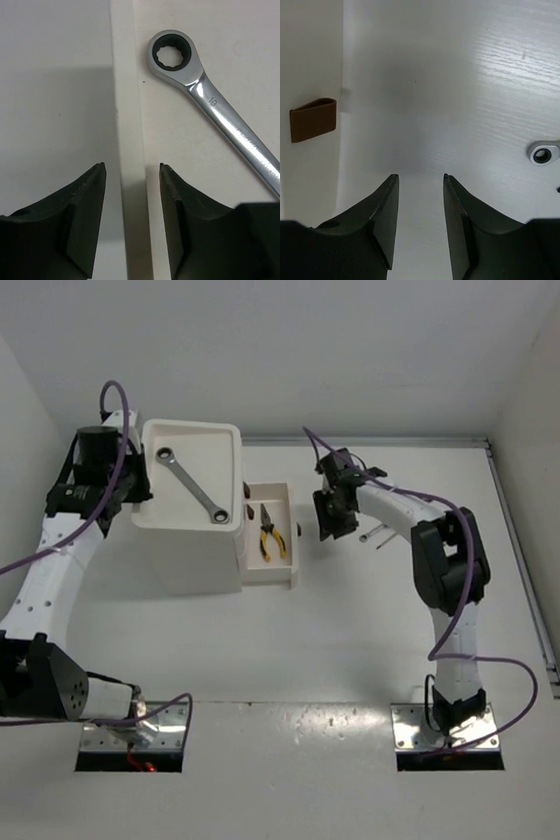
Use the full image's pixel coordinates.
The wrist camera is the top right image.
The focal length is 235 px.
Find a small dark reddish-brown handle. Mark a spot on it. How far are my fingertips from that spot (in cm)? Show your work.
Where the fingertips would meet: at (420, 180), depth ≈ 14.9 cm
Small dark reddish-brown handle: at (314, 118), depth ≈ 13.8 cm
Ahead = object depth - fingertip depth = 13.8 - 14.9 = -1.1 cm
Right of the fingertips ≈ -6.3 cm
Down from the fingertips ≈ -3.8 cm
Distance = √(ahead² + right² + down²) = √((-1.1)² + (-6.3)² + (-3.8)²) = 7.4 cm
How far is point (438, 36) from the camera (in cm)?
15.6
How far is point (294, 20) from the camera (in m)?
0.11
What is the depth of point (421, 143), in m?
0.19
